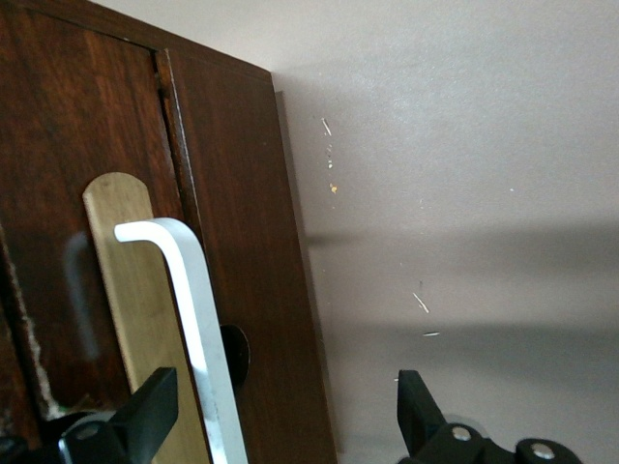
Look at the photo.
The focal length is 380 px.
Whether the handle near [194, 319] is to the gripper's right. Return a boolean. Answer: false
